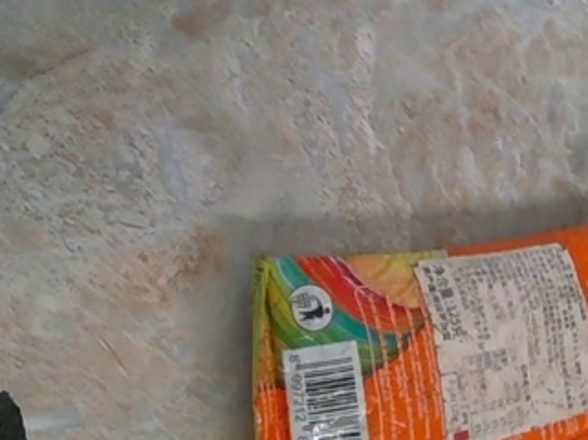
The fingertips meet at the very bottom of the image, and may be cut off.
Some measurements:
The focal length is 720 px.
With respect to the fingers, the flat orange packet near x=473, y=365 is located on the right.
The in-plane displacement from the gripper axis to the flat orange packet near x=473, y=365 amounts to 1.5 inches right and 2.1 inches down.
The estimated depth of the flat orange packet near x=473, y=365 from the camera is 7.3 inches.
